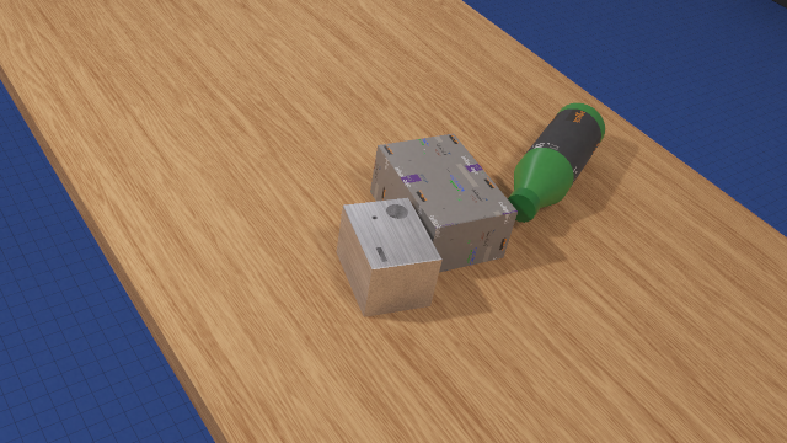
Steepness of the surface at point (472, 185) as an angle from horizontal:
0°
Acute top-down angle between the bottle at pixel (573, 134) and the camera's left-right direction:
61°
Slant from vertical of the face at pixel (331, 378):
90°
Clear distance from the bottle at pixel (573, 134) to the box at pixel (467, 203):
0.021 m
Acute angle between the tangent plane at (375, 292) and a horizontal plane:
90°
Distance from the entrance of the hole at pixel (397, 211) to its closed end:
0.012 m
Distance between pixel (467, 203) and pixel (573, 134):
0.176 m
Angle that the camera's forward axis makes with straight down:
50°
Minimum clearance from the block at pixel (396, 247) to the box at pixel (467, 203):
0.004 m
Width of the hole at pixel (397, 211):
0.019 m
